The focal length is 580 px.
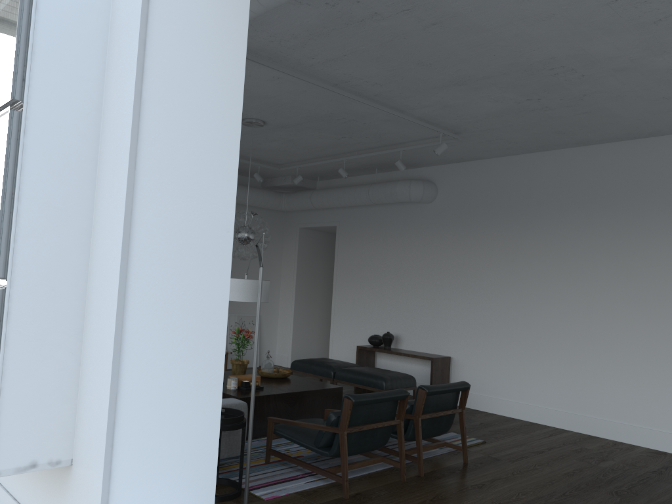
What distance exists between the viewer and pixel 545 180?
22.9 feet

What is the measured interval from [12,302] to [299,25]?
260cm

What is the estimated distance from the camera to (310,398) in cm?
579

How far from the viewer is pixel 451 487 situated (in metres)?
4.35

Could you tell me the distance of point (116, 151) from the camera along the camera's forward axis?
8.51 feet

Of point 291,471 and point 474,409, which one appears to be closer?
point 291,471

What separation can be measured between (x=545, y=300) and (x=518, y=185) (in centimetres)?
146

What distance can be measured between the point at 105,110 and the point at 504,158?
570 cm

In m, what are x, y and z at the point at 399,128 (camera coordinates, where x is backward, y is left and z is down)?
(-6.42, -0.71, -1.36)

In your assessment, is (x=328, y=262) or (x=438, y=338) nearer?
(x=438, y=338)

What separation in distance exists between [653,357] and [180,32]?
589cm

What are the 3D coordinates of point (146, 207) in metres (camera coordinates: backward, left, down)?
(-1.67, 0.54, -0.13)

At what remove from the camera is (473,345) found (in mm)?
7493

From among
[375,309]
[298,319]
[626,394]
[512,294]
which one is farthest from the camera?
[298,319]

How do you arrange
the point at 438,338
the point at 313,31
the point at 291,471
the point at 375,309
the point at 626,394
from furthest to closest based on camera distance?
the point at 375,309
the point at 438,338
the point at 626,394
the point at 291,471
the point at 313,31

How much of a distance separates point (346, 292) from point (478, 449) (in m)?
4.10

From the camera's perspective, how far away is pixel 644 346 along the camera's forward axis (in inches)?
238

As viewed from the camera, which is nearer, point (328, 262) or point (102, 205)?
point (102, 205)

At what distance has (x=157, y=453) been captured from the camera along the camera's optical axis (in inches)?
66.6

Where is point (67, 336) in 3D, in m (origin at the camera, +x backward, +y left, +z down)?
(-2.64, 1.22, 0.39)

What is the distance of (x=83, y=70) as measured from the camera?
2688mm

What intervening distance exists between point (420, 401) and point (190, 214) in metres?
3.35

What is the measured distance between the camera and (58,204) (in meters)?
2.61
